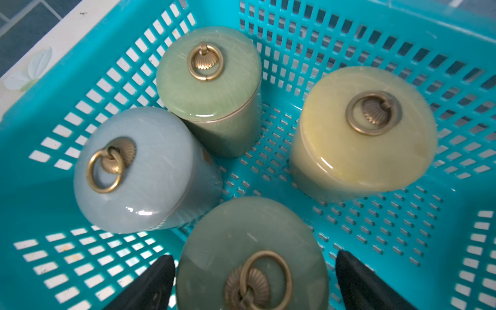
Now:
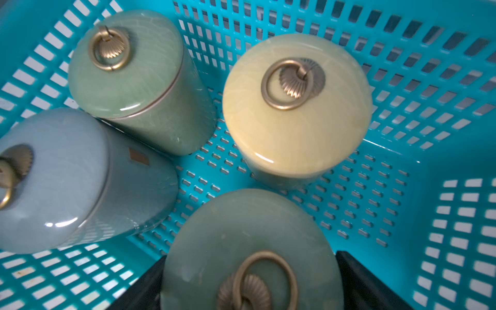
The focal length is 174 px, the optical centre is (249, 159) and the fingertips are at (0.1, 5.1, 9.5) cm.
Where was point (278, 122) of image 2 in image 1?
[358, 145]
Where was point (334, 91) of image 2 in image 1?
[410, 125]
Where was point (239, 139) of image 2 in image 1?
[318, 154]
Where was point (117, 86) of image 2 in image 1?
[207, 94]
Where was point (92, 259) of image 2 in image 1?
[145, 246]
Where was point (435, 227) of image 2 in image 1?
[470, 253]
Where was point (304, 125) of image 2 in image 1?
[380, 150]
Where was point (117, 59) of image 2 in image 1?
[211, 71]
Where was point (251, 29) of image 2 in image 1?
[312, 53]
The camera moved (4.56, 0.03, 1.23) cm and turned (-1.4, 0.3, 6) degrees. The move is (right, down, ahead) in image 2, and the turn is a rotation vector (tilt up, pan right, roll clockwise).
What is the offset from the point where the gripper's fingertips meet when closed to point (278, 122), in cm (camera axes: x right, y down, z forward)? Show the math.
In image 1: (358, 145)
Lens distortion: small
With the camera's turn undone = (358, 145) rotated by (1.4, -0.3, -6) degrees = (355, 129)
Disparity in x = 355 − 278 = 77 px
Pixels from centre = 355 − 249 = 106 px
Depth = (focal length × move right − pixels from centre × move ahead) ÷ disparity = (174 × 4.56 − 106 × 1.23) ÷ 77 = (793.44 − 130.38) ÷ 77 = 663.06 ÷ 77 = 8.6 cm
Right of the camera = (x − centre x) × depth ÷ focal length = (278 − 249) × 8.6 ÷ 174 = 1.4 cm
Down from the camera = (y − centre y) × depth ÷ focal length = (122 − 159) × 8.6 ÷ 174 = -1.8 cm
From the fingertips = (right, down, depth) − fingertips = (1.4, -1.8, 8.6) − (0.1, 5.1, 9.5) = (1.3, -6.9, -0.9) cm
Is that point where the fingertips would close? no
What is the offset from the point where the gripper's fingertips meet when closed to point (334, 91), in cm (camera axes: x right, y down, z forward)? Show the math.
In image 1: (410, 125)
Lens distortion: small
With the camera's turn undone = (410, 125) rotated by (1.4, -0.3, -6) degrees = (405, 104)
Disparity in x = 405 − 334 = 71 px
Pixels from centre = 405 − 249 = 156 px
Depth = (focal length × move right − pixels from centre × move ahead) ÷ disparity = (174 × 4.56 − 156 × 1.23) ÷ 71 = (793.44 − 191.88) ÷ 71 = 601.56 ÷ 71 = 8.5 cm
Right of the camera ≈ 4.1 cm
Down from the camera ≈ -3.1 cm
From the fingertips = (right, down, depth) − fingertips = (4.1, -3.1, 8.5) − (0.1, 5.1, 9.5) = (4.0, -8.2, -1.0) cm
Is that point where the fingertips would close? no
